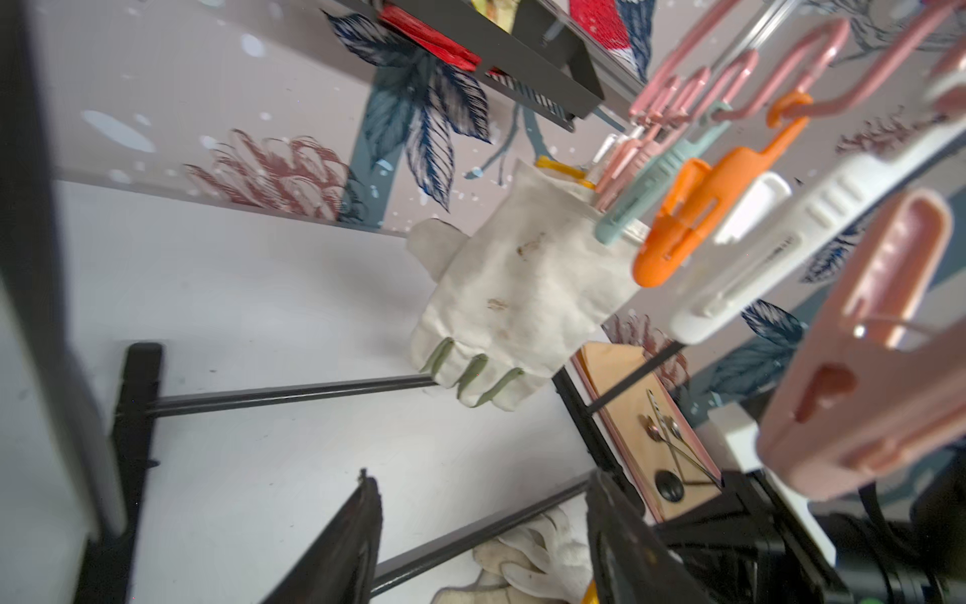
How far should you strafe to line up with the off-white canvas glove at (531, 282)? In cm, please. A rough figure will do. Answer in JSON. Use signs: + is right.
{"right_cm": 4}

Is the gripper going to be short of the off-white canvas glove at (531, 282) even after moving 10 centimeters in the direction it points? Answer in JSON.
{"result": true}

